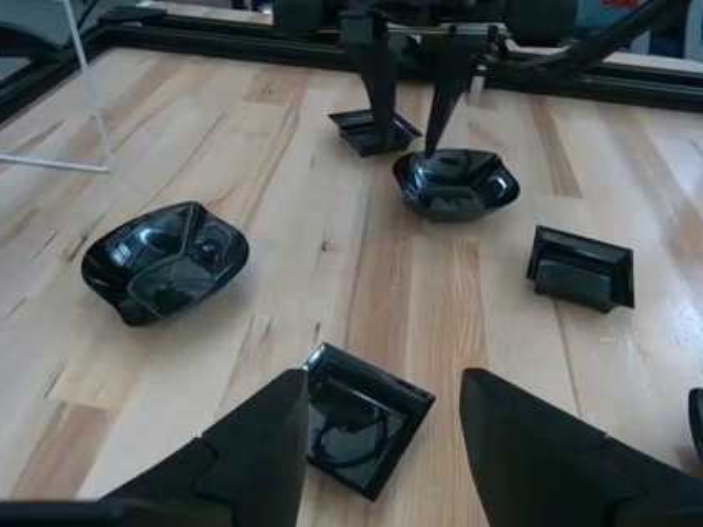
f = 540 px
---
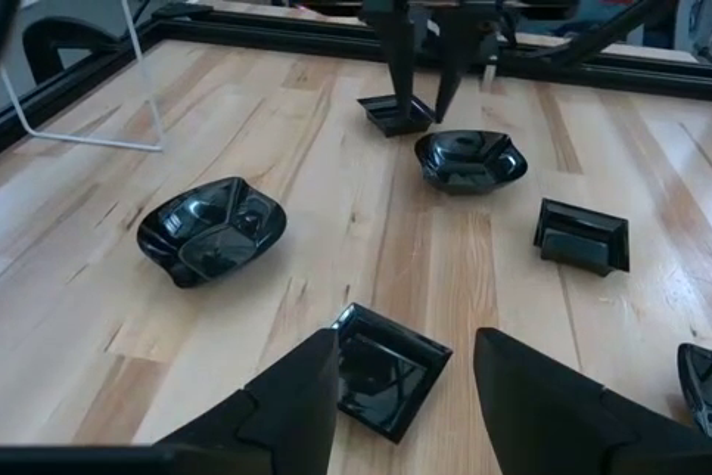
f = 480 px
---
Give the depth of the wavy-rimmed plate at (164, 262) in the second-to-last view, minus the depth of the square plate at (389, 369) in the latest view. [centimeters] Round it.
5 cm.
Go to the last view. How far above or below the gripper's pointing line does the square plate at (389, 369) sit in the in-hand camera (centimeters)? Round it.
Down by 8 cm.
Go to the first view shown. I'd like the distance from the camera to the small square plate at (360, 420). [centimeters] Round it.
25 cm.
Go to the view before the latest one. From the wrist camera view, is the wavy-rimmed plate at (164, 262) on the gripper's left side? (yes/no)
Yes.
